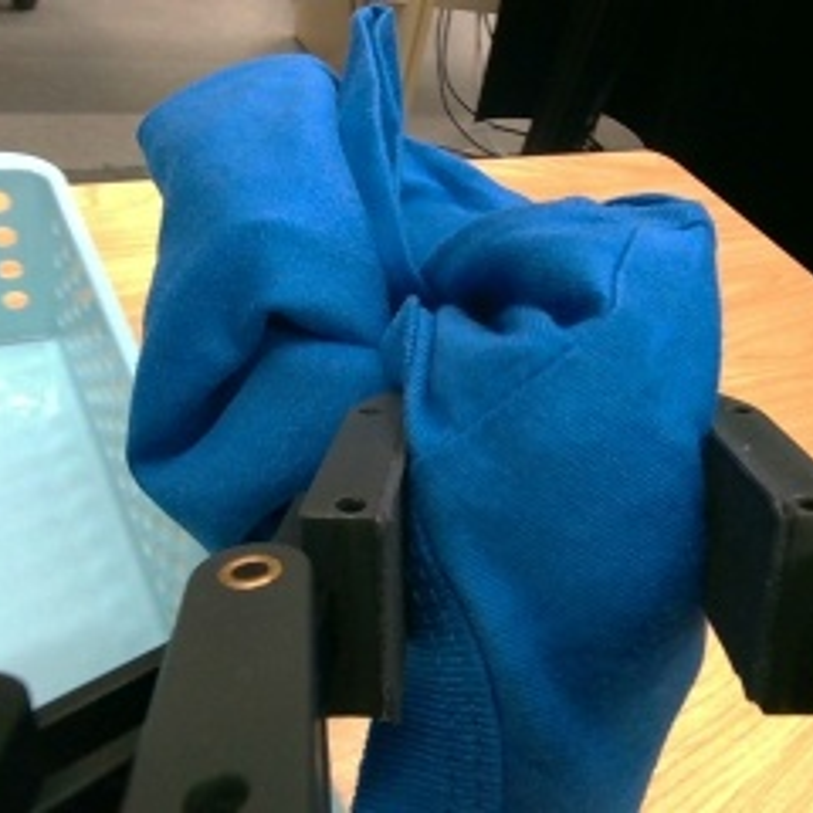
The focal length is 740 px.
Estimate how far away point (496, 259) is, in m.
0.093
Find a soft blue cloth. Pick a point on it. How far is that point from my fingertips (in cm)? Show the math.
Where the fingertips would meet: pixel (534, 455), depth ≈ 11.4 cm
Soft blue cloth: pixel (367, 276), depth ≈ 9.9 cm
Ahead = object depth − fingertip depth = 9.9 − 11.4 = -1.5 cm
Right of the fingertips ≈ -2.4 cm
Down from the fingertips ≈ -2.5 cm
Distance = √(ahead² + right² + down²) = √((-1.5)² + (-2.4)² + (-2.5)²) = 3.8 cm
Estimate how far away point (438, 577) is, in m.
0.080
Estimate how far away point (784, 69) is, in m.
1.164
